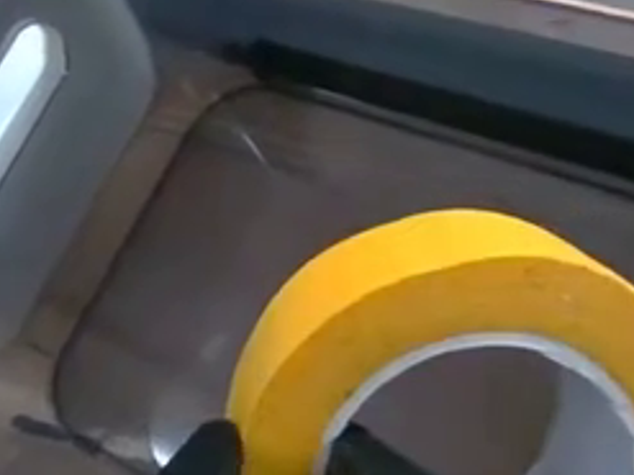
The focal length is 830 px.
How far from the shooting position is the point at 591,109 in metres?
0.199

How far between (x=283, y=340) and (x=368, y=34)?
133 mm

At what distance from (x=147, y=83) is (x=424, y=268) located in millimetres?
177

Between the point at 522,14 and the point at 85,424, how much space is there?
0.150 meters

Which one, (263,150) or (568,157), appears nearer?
(568,157)

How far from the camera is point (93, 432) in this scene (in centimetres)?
22.0

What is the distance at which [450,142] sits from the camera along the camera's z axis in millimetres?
224

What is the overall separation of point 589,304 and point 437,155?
12.5cm

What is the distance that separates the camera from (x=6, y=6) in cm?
19.2

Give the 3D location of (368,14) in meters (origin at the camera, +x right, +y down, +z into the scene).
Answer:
(0.012, -0.054, 0.211)

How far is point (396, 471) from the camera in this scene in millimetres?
87

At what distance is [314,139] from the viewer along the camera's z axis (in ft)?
0.776

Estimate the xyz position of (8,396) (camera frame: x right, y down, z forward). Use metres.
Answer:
(-0.091, 0.047, 0.233)

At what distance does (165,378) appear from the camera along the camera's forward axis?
22.1cm

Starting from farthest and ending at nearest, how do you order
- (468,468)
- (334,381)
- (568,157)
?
(568,157) → (468,468) → (334,381)

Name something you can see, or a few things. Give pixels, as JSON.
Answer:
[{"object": "clear grey bin", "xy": [142, 183]}]

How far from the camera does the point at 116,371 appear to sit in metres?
0.226
